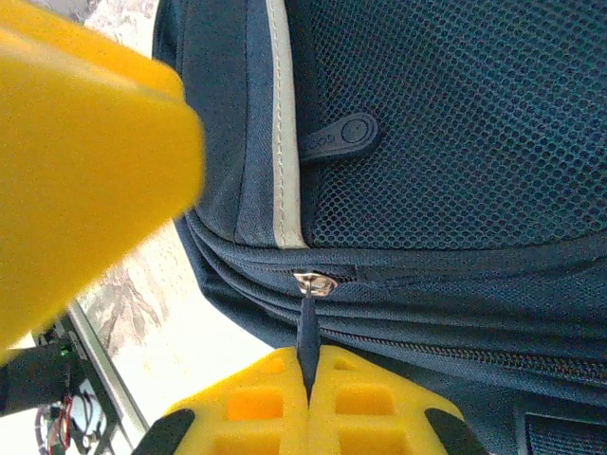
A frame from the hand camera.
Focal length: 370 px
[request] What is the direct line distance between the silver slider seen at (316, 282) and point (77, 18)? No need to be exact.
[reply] 549mm.
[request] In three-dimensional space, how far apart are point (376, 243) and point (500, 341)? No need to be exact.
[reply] 44mm.
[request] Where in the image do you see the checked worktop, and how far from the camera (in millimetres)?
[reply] Checked worktop not visible.
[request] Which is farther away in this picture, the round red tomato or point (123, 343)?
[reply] No round red tomato in view.
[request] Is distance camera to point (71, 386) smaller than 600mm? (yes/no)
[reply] Yes.
